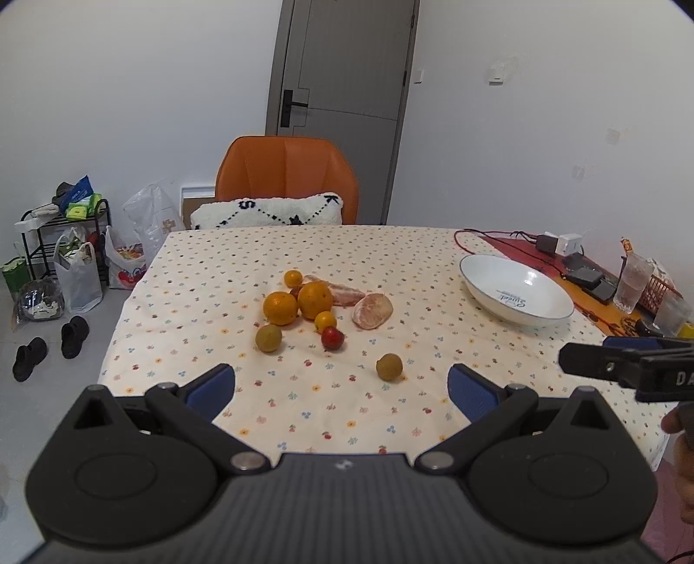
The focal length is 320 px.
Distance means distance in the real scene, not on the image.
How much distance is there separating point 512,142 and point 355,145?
106.5 centimetres

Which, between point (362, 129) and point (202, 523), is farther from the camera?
point (362, 129)

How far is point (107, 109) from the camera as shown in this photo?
127.5 centimetres

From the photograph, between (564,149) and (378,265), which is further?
(564,149)

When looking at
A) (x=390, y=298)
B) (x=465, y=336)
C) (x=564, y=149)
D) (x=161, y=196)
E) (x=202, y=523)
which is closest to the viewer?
(x=202, y=523)

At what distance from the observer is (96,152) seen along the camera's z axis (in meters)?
1.38

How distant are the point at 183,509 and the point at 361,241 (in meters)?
0.60

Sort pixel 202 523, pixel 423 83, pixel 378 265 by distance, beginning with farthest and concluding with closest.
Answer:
pixel 423 83
pixel 378 265
pixel 202 523

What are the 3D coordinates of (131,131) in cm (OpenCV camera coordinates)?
(-123.8, -92.3, 141.2)

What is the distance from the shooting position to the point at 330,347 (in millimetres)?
330

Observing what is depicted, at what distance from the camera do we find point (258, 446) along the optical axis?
219 millimetres

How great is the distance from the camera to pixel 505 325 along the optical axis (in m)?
0.42

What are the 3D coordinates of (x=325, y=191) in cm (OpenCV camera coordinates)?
(-6.2, -33.2, 106.0)

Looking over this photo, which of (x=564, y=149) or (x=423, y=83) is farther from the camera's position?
(x=423, y=83)

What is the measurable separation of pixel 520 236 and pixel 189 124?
176.7cm

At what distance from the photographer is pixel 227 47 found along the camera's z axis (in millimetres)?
1364

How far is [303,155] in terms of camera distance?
1.03m

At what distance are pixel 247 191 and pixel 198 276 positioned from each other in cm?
59.8

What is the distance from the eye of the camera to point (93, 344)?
1.19 metres

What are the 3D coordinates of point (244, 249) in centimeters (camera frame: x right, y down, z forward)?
(-16.8, -6.9, 52.9)

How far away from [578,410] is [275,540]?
0.09 metres

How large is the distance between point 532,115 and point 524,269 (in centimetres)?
90.8

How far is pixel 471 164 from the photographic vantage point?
54.75 inches
